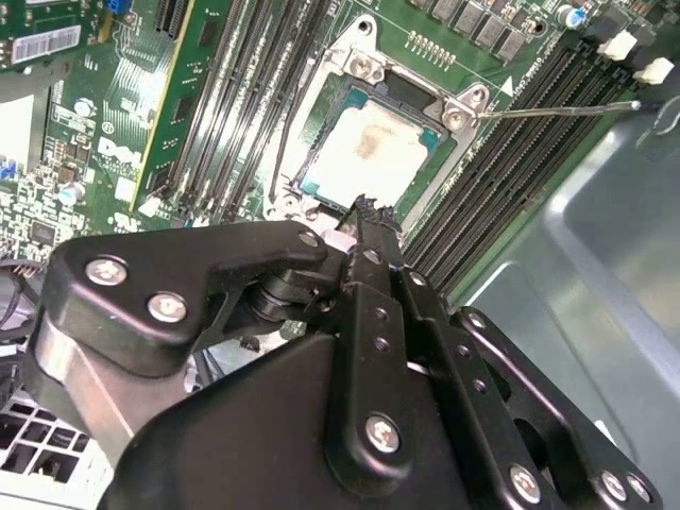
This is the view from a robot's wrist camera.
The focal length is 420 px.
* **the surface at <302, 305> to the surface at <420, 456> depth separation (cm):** 4.3
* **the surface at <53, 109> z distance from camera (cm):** 18.2
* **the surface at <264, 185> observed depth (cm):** 20.2
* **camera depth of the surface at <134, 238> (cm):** 7.9
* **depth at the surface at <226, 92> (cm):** 17.6
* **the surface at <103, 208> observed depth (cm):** 21.0
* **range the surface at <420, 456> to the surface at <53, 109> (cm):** 20.2
